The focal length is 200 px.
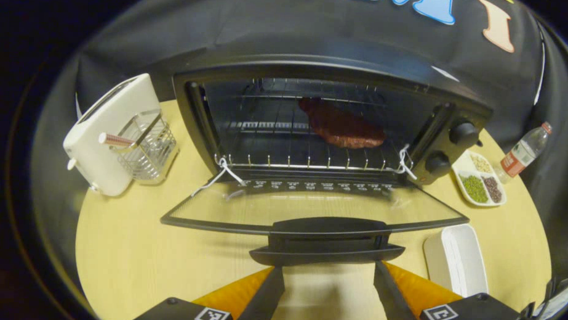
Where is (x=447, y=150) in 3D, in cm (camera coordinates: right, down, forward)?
(20.7, -2.1, 18.9)

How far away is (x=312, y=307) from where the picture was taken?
0.154 meters

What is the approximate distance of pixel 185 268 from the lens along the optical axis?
0.621 ft

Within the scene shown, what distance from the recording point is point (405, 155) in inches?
8.76

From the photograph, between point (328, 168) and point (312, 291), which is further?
point (328, 168)

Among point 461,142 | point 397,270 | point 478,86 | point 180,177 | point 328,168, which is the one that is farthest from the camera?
point 478,86

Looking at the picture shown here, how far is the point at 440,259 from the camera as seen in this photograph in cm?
14.8

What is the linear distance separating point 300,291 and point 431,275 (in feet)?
0.554

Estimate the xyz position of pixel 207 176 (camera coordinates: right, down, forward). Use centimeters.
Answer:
(-12.0, 2.6, 29.1)

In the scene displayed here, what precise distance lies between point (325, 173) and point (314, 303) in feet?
0.603

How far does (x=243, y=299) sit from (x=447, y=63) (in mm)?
727

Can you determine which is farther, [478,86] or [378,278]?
[478,86]

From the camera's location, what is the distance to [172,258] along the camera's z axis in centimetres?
19.9

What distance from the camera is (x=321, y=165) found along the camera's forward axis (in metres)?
0.252

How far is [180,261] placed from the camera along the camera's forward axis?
0.642 feet

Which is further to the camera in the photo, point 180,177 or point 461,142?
point 180,177

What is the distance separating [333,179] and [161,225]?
259 mm

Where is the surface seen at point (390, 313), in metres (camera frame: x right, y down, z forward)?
(0.056, 0.101, 0.067)

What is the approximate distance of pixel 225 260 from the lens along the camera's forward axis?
0.650 ft

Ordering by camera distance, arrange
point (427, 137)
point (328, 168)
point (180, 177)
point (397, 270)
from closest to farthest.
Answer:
point (397, 270), point (427, 137), point (328, 168), point (180, 177)

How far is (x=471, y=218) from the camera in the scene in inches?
7.98

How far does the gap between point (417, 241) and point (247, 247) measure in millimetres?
222

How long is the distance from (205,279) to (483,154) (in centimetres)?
65.2
